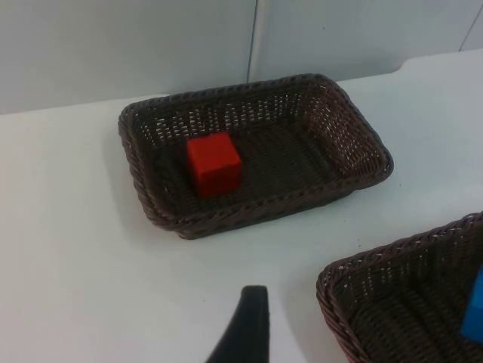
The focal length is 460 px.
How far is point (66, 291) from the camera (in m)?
0.47
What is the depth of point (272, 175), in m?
0.58
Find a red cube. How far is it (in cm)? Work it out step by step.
Pixel: (215, 163)
Endpoints: (208, 135), (223, 193)
Size in the image = √((223 - 208)² + (193 - 135)²) = 60 px
Actual size ≈ 7.0 cm
Distance = focal length · actual size / size in the image = 460 · 7.0 / 60 = 53.7 cm
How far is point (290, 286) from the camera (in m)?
0.50
